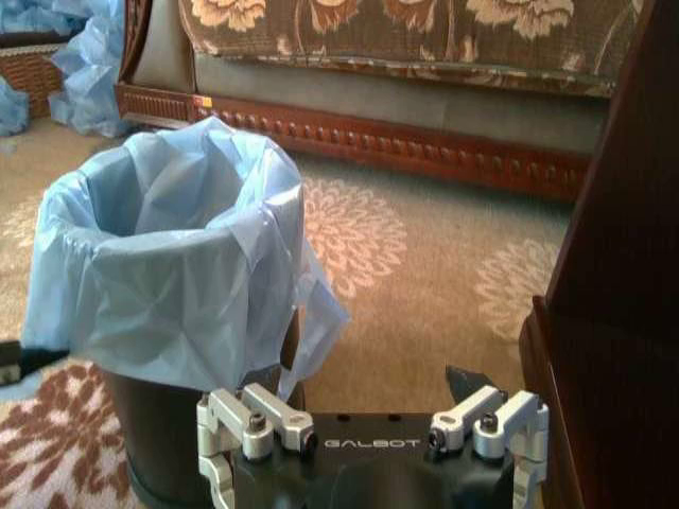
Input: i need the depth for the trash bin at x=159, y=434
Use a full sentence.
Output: In this image, the depth of the trash bin at x=159, y=434 is roughly 329 mm.
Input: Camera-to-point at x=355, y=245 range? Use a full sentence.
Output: The z-distance from the camera to the point at x=355, y=245 is 780 mm.
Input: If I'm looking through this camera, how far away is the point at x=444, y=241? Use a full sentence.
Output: Along the camera's viewing axis, the point at x=444, y=241 is 800 mm out.
